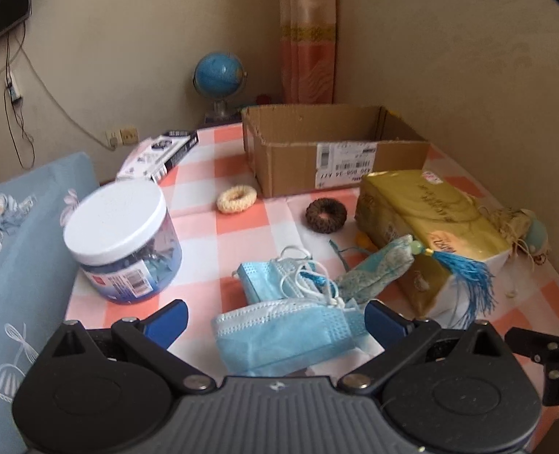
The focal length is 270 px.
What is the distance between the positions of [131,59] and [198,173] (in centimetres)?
102.5

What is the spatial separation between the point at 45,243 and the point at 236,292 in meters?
0.58

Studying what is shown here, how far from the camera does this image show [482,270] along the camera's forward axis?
155 millimetres

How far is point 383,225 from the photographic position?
0.23 metres

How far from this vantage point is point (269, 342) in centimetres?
13.5

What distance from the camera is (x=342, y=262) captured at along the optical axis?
239 millimetres

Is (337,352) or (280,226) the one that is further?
(280,226)

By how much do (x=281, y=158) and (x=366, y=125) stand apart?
218 mm

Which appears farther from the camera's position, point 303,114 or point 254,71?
point 254,71

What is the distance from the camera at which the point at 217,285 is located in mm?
223

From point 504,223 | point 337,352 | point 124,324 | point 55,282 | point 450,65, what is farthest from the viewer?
point 55,282

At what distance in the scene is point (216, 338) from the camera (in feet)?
0.49

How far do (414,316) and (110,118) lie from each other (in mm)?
1398

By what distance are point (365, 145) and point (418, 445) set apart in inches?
11.49

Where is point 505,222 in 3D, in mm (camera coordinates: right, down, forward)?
(259, -8, 230)

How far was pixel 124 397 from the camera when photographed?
0.04 m

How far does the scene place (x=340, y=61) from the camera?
75.9 cm

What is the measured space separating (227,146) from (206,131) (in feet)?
0.28

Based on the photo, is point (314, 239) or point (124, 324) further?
point (314, 239)

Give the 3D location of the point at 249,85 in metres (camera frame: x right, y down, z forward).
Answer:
(-0.138, -0.663, 1.137)

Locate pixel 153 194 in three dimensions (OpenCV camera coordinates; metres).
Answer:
(-0.104, -0.027, 0.207)

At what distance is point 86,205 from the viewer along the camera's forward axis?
0.20 metres

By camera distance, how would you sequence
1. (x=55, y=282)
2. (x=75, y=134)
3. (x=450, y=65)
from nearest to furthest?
1. (x=450, y=65)
2. (x=55, y=282)
3. (x=75, y=134)
